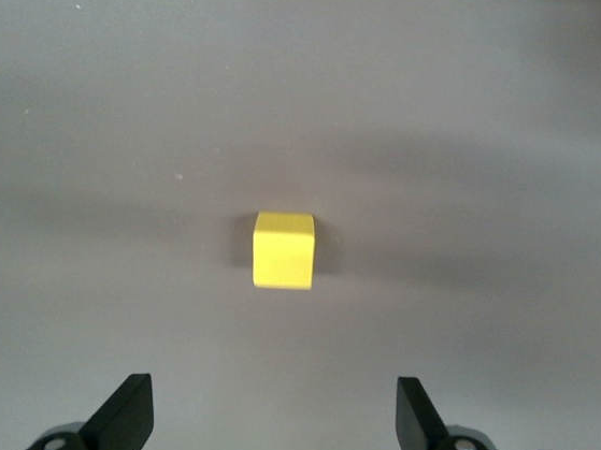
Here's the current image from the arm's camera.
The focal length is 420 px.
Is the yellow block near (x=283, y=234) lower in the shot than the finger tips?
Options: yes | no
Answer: no
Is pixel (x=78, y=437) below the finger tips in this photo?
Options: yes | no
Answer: yes
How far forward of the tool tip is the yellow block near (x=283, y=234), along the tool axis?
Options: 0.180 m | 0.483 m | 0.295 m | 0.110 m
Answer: 0.180 m
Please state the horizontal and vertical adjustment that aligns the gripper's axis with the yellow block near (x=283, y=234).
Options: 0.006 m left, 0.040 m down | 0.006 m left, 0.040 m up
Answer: 0.006 m left, 0.040 m up
